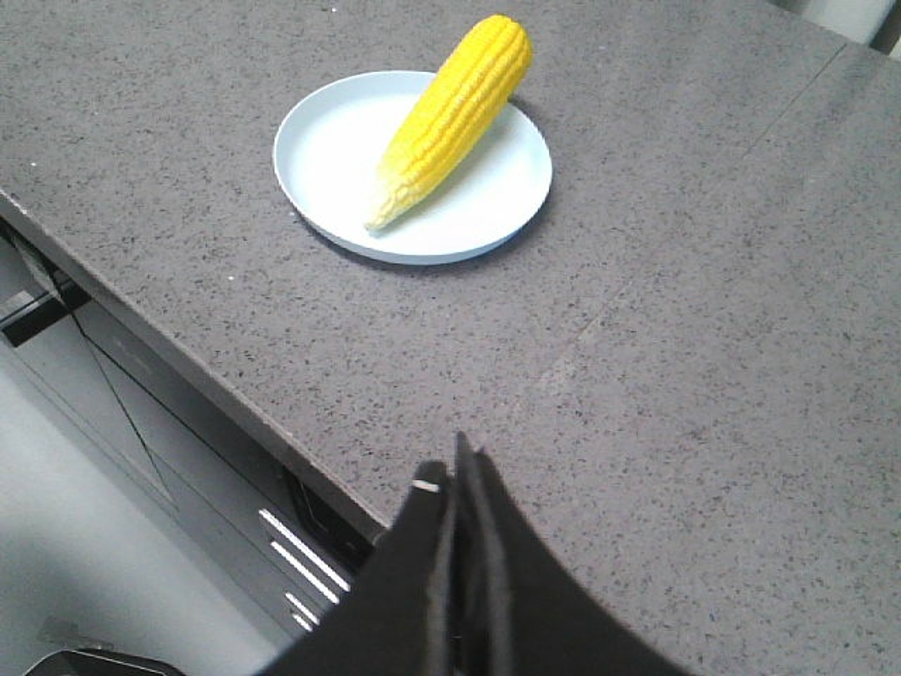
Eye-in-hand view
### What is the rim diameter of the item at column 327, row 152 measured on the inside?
17.5 cm.

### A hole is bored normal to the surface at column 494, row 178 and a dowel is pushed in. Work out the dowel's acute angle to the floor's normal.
5 deg.

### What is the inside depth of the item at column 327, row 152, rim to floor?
1.7 cm.

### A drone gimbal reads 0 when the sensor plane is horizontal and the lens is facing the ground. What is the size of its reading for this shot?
36 deg.

